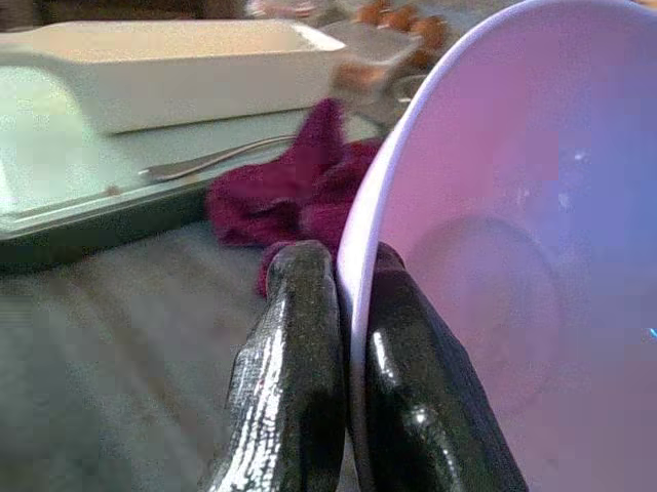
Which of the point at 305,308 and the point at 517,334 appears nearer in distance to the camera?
the point at 305,308

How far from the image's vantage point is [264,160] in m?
0.278

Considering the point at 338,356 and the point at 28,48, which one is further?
the point at 28,48

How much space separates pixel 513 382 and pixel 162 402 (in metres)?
0.132

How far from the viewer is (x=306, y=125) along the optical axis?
259 mm

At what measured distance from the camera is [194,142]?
28.7 cm

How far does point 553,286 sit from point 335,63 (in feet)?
0.842

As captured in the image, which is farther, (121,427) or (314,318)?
(121,427)

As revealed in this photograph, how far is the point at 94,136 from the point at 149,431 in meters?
0.209

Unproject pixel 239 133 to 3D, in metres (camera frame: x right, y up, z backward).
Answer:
(-0.065, 0.079, -0.305)

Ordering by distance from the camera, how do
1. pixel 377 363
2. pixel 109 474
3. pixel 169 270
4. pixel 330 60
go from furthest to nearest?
pixel 330 60, pixel 169 270, pixel 109 474, pixel 377 363

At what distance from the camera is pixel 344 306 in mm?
69

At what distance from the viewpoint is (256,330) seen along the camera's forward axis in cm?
6.7

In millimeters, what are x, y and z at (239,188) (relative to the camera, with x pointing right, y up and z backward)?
(-51, 30, -239)

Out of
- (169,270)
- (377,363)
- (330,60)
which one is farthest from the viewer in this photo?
(330,60)

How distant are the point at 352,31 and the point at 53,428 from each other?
1.640 ft

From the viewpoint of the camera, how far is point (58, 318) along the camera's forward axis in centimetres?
19.1

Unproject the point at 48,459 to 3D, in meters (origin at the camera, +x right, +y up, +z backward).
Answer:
(-0.098, -0.076, -0.145)

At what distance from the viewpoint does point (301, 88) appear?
1.099 feet

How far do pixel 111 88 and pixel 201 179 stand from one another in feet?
0.282

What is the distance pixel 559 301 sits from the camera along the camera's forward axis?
0.152 metres

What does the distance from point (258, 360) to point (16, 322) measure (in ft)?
0.599

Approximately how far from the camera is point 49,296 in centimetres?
20.0
